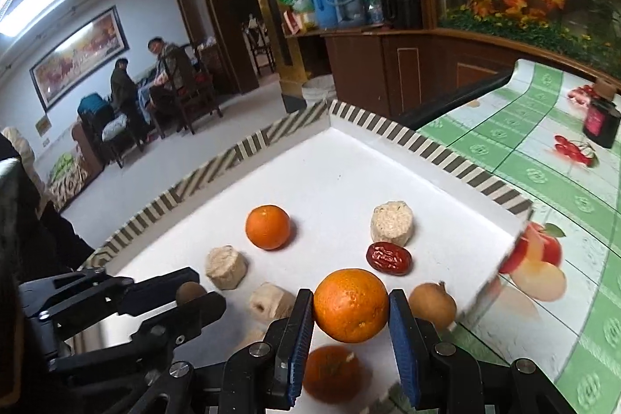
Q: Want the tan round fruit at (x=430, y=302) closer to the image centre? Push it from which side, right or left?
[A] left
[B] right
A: [B]
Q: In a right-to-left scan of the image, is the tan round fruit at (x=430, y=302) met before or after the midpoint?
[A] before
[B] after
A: [A]
